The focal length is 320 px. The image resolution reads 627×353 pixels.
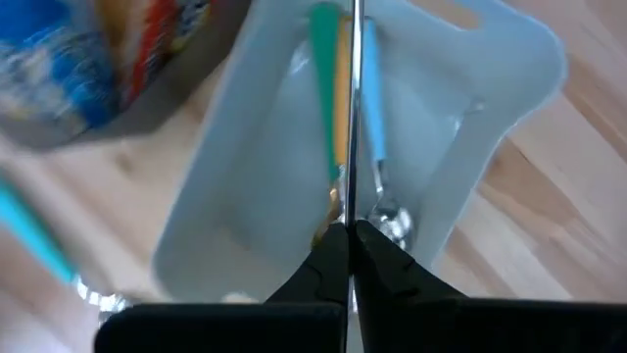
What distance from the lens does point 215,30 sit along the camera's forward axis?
0.217 metres

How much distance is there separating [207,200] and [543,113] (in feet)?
0.803

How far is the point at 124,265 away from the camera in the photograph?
0.799 feet

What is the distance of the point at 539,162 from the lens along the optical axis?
22.1cm

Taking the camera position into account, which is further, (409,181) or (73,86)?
(409,181)

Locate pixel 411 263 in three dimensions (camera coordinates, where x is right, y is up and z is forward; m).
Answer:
(0.023, -0.020, 0.075)

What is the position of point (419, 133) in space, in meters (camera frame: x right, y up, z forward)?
(0.072, 0.032, 0.220)

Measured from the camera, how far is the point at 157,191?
0.236 meters

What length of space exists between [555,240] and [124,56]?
302mm

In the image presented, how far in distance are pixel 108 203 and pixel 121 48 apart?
0.126 meters

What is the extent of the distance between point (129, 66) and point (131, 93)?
0.051 ft

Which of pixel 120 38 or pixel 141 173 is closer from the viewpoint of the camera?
pixel 120 38

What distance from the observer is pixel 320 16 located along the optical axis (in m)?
0.203

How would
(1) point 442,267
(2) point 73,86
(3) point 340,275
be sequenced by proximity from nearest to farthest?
(3) point 340,275 → (2) point 73,86 → (1) point 442,267

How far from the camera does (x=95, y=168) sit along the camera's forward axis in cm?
23.6

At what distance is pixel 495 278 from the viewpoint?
23.1 cm

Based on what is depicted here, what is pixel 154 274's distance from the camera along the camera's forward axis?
0.243m
